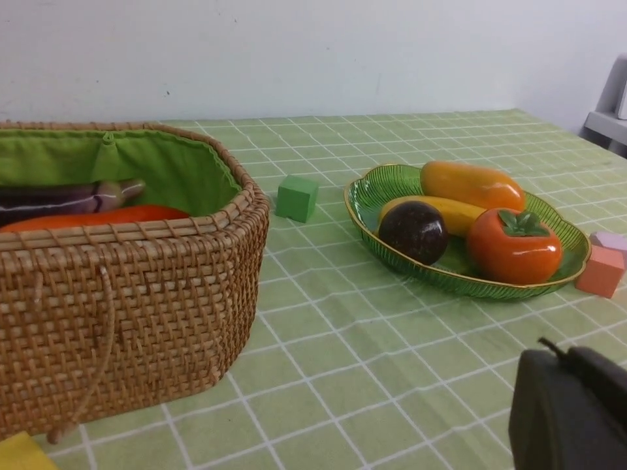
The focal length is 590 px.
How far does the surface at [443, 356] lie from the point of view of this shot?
around 48.3 cm
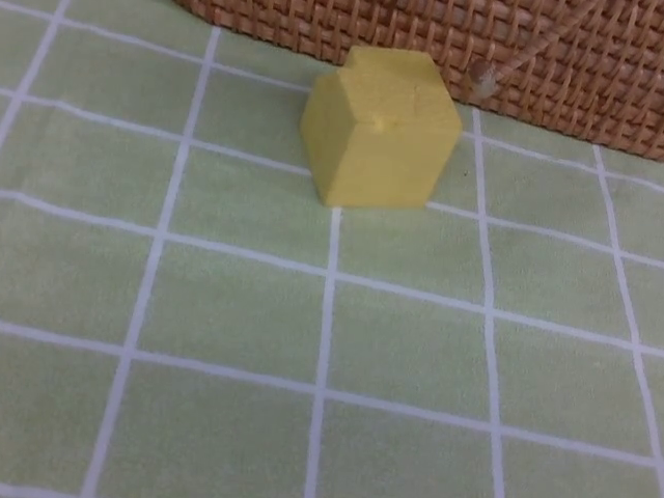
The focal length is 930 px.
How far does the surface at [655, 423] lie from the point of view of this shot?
around 27.2 cm
